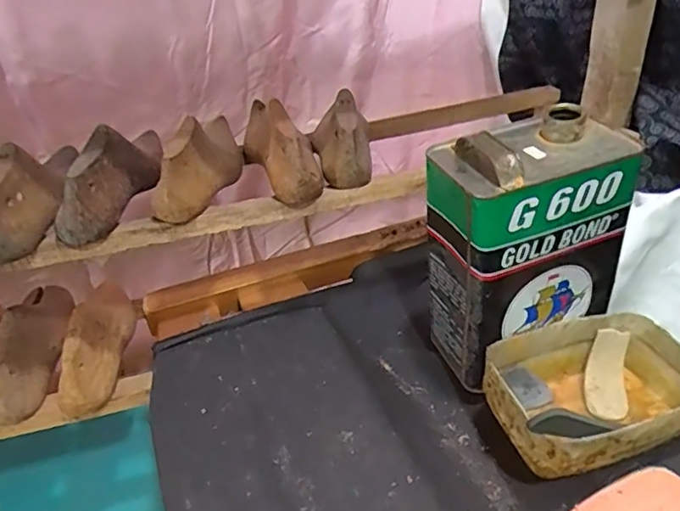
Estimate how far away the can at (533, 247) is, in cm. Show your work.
Edge pixels: (479, 132), (479, 393)
True size ~ 25.8 cm
Size in the image = 393 - 132 = 261 px
Focal length ~ 560 px
Distance from the camera = focal length * true size / size in the image = 560 * 25.8 / 261 = 55.4 cm
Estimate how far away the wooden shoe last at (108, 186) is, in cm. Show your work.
Edge pixels: (149, 130), (71, 247)
True size ~ 14.6 cm
Size in the image = sqrt((149 - 71)**2 + (247 - 130)**2) = 141 px
Distance from the camera = focal length * true size / size in the image = 560 * 14.6 / 141 = 58.0 cm
